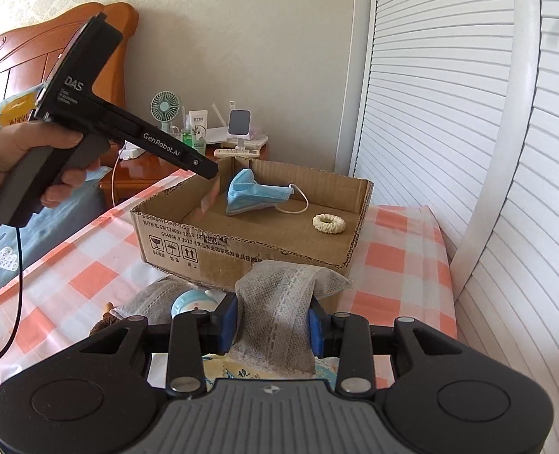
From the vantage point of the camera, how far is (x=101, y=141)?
0.182m

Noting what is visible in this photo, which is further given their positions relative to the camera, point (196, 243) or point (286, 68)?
point (286, 68)

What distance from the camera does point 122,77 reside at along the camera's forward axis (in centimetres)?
79.2

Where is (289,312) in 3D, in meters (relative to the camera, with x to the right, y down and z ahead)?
(0.005, 0.039, 0.129)

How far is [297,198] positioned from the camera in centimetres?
50.2

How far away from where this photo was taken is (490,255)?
0.312 metres

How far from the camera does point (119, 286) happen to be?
314mm

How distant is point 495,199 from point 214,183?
43.2cm

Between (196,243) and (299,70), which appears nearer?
(196,243)

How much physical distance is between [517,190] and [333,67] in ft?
2.845

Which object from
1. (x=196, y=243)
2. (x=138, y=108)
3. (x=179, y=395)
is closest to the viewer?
(x=179, y=395)

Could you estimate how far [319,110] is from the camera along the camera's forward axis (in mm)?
1026

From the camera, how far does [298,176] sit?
48.5 centimetres

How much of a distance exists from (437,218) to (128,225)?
0.563m

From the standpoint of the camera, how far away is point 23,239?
48.8 cm

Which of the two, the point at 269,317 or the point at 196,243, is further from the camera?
the point at 196,243

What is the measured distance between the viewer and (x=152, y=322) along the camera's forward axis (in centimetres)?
25.0

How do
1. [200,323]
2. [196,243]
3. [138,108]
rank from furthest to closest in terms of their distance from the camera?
[138,108] > [196,243] > [200,323]

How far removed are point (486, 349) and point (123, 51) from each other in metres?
1.196

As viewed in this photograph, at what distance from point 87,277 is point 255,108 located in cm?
87.9

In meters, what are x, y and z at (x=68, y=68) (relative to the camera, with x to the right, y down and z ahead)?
(-0.136, -0.104, 0.129)

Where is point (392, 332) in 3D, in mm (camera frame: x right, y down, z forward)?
(40, 37, 92)

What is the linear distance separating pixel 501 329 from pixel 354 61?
3.186 ft
